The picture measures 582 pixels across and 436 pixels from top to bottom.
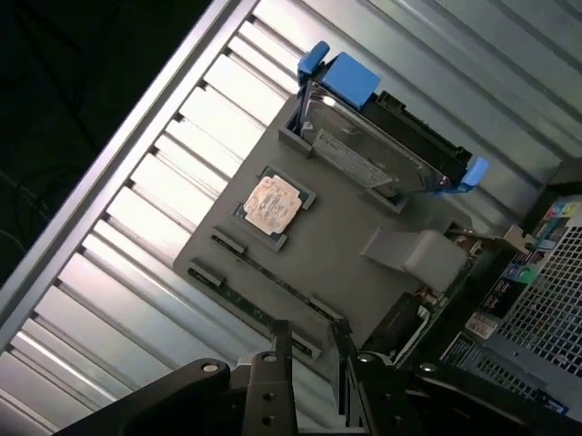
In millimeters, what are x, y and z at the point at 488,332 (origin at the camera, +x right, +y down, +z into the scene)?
(169, 94, 302)

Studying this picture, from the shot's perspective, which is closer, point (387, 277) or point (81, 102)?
point (387, 277)

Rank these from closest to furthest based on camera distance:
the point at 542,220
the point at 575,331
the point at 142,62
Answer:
the point at 575,331
the point at 542,220
the point at 142,62

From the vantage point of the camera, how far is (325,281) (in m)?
0.341

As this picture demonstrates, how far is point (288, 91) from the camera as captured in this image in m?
0.344

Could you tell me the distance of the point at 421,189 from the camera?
0.740 feet

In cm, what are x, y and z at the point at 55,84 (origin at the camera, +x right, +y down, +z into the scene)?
(-72.6, -43.0, 109.7)

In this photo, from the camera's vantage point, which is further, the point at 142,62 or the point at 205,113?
the point at 142,62

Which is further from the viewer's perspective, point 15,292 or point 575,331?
point 15,292

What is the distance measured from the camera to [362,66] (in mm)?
189

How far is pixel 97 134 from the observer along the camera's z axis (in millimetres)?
1094

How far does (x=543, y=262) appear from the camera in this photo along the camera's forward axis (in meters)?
0.297

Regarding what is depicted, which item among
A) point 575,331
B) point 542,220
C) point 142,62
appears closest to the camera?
point 575,331

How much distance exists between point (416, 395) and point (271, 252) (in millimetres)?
248

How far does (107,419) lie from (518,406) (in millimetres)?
92

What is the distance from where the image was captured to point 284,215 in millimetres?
326

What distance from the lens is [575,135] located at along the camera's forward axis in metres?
0.353

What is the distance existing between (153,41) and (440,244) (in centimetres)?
116.8

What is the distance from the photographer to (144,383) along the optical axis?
1.132 ft

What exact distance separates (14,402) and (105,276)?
15.2 centimetres

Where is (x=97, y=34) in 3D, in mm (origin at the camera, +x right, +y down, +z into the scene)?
(-595, -584, 1096)

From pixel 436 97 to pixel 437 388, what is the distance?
0.322m

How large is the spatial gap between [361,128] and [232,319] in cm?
22.8
